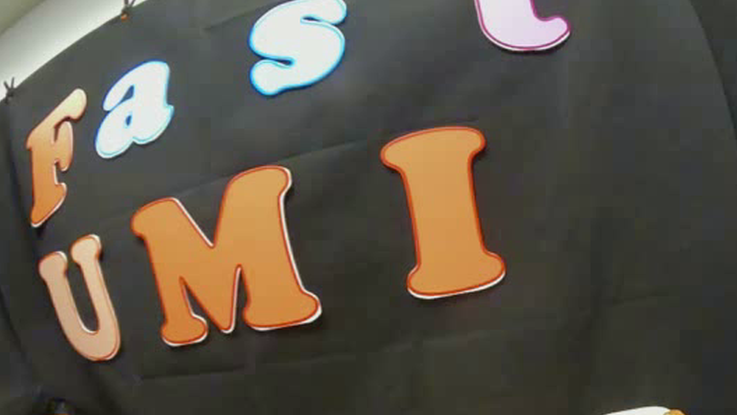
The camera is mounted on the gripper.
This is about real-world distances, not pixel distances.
- Measure the straight-line distance from point (303, 73) to point (295, 329). Round it. Tell me briefly.
- Around 0.52 meters.
- What's the z-distance of point (133, 345) from the camera? Round it. Tell me briefly.
- About 0.86 meters from the camera.
- distance camera point (483, 59)
Round it. Tell me briefly.
- Roughly 0.74 meters.
